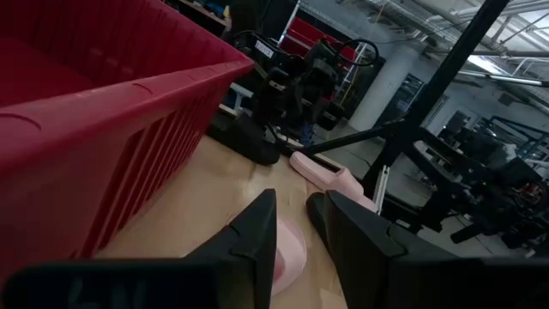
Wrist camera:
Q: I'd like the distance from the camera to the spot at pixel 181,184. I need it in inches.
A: Depth: 17.0 in.
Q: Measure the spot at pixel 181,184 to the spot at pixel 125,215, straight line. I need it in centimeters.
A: The distance is about 15.0 cm.
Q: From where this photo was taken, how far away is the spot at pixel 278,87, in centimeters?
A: It's roughly 58.9 cm from the lens.
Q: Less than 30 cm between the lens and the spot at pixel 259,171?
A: no
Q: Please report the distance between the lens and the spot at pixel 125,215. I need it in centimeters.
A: 28.2 cm from the camera.
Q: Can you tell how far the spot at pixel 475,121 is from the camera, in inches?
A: Around 220.8 in.
